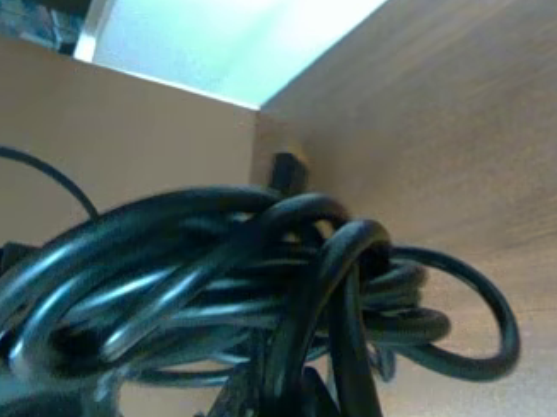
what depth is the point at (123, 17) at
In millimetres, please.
Maybe 931 millimetres.

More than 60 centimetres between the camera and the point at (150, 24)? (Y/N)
Y

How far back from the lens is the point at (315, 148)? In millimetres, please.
The point at (315, 148) sits about 941 millimetres away.

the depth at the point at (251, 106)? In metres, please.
The camera is 1.195 metres from the point at (251, 106).

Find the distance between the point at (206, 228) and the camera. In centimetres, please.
The camera is 10.8 centimetres from the point at (206, 228).

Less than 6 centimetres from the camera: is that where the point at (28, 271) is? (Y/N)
N

